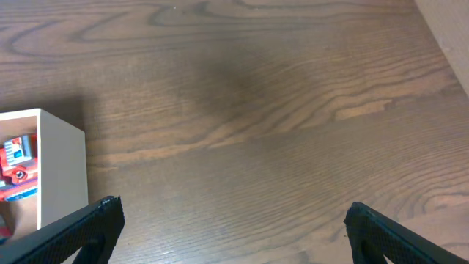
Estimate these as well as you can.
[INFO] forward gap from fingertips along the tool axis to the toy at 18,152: 6.4 in
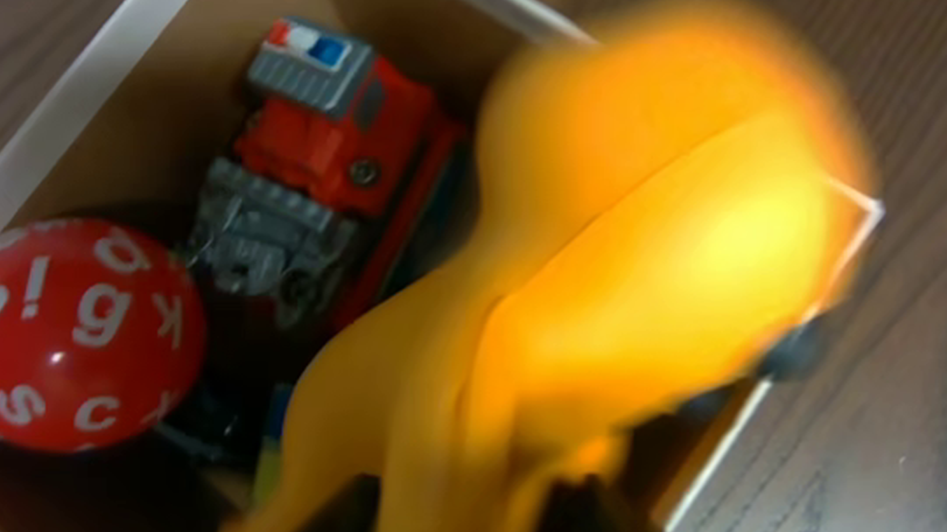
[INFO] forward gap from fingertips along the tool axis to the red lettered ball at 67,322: 1.9 in
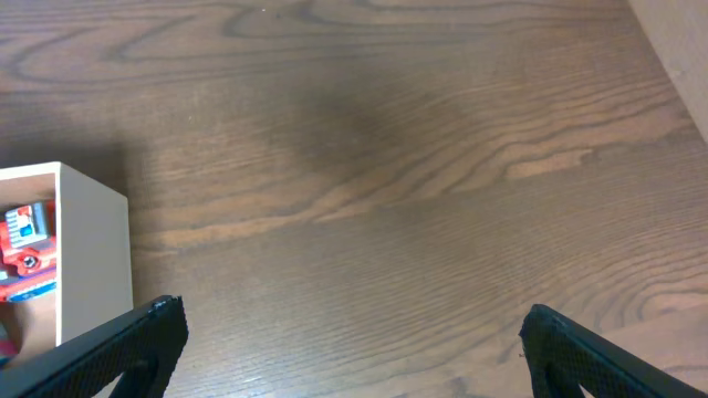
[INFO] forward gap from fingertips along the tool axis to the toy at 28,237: 6.2 in
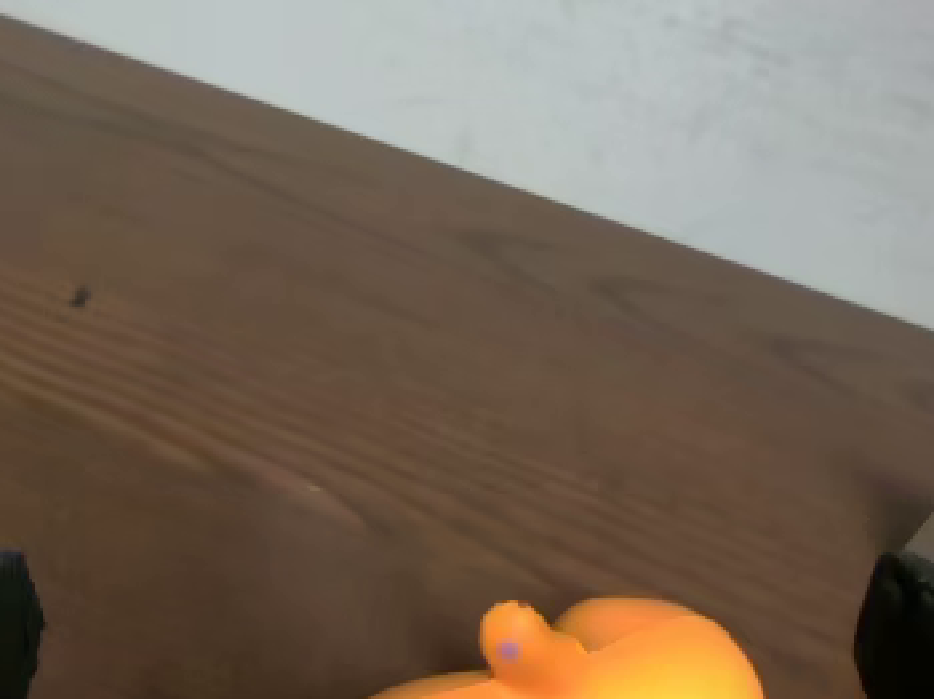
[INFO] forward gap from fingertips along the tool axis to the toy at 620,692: 3.0 in
